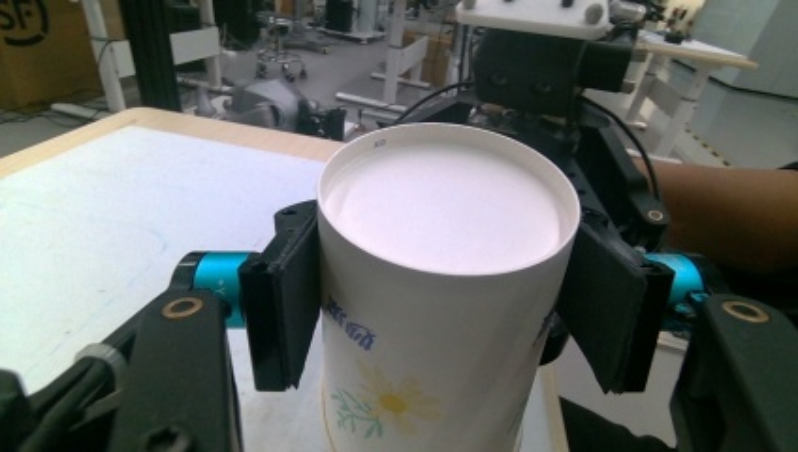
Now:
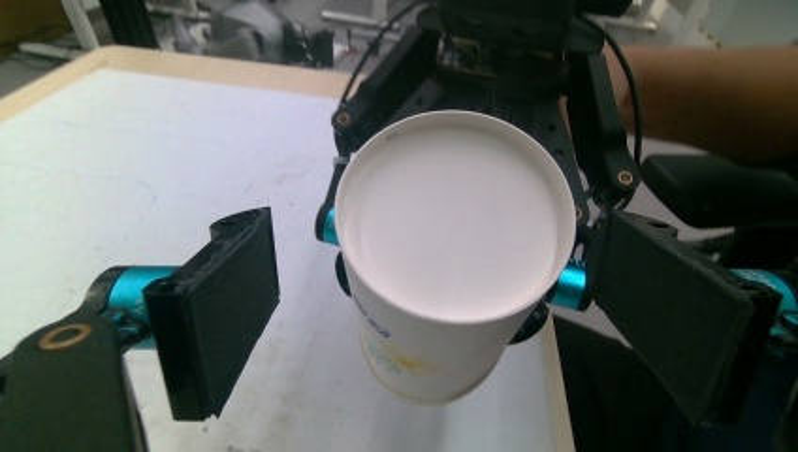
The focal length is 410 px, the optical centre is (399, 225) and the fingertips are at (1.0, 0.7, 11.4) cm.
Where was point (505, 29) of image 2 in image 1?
[524, 86]
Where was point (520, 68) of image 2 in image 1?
[538, 129]
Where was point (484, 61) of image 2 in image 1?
[508, 123]
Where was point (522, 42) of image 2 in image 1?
[539, 106]
